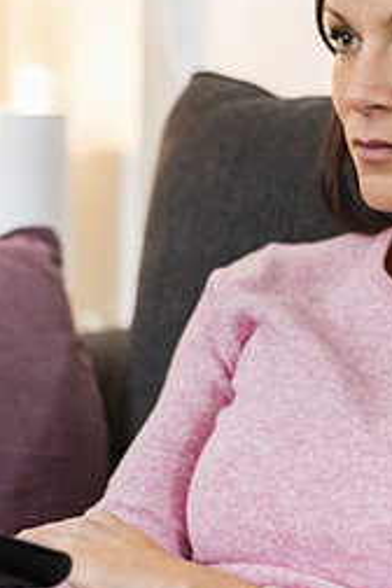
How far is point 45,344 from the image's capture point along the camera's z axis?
2.01 meters

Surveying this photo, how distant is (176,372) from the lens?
68.6 inches

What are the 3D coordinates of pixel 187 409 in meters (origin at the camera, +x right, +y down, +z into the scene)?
(-0.01, 0.10, 1.70)

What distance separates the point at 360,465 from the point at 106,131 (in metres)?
1.60

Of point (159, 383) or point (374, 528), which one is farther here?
point (159, 383)

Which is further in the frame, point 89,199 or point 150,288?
point 89,199

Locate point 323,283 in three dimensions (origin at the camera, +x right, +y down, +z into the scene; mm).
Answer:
(110, -9, 1725)

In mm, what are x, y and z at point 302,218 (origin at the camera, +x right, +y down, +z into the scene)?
(101, -72, 1891)

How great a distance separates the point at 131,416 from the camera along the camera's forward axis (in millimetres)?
2068

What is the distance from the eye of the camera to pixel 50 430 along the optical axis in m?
1.96

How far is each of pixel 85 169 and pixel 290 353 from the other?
1486 mm

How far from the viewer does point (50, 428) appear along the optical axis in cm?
196

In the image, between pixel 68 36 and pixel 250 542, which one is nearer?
pixel 250 542

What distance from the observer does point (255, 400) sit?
1.64m

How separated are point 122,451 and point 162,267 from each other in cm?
22

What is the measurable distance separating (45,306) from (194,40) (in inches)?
29.6

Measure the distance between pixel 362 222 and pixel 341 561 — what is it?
40cm

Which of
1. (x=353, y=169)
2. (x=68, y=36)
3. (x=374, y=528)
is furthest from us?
(x=68, y=36)

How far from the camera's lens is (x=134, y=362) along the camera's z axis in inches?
81.3

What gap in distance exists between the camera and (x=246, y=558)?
1567 millimetres

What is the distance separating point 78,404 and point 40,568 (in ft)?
2.10

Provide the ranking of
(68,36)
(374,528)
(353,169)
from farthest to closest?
(68,36) → (353,169) → (374,528)

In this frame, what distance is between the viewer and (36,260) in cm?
209
